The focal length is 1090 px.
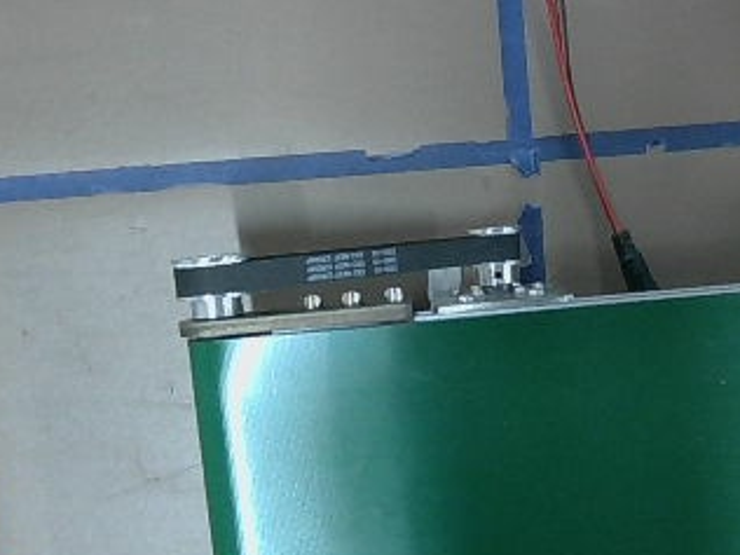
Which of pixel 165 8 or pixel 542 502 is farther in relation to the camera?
pixel 165 8

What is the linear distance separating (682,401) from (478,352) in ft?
0.236

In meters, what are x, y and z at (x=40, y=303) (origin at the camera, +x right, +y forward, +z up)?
(-0.133, 0.448, -0.011)

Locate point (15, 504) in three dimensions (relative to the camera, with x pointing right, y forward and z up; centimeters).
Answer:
(-14.7, 45.6, -9.5)

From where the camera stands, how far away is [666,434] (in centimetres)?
36.6

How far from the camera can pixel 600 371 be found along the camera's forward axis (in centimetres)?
36.6

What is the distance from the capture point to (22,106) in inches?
17.39

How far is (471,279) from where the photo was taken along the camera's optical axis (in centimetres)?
40.1

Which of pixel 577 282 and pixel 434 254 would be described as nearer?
pixel 434 254

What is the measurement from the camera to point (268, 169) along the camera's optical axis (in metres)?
0.439

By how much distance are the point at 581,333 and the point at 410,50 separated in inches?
5.45

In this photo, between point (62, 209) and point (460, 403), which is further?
point (62, 209)

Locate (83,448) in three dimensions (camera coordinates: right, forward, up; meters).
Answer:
(-0.118, 0.453, -0.071)

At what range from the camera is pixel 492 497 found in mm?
371

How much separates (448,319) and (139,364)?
147 millimetres

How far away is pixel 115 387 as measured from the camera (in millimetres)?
450

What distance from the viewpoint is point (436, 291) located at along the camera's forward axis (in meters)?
0.393

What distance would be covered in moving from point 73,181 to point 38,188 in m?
0.014

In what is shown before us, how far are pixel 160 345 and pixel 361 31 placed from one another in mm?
150

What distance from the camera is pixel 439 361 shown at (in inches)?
14.51

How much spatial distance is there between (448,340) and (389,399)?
0.028m
